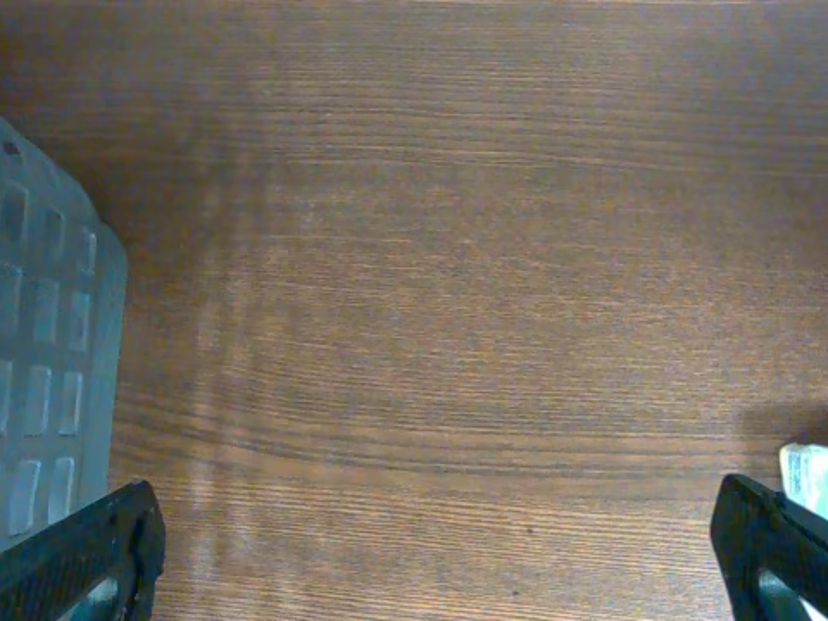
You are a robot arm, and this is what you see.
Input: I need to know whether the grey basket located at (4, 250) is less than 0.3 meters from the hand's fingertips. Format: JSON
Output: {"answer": true}
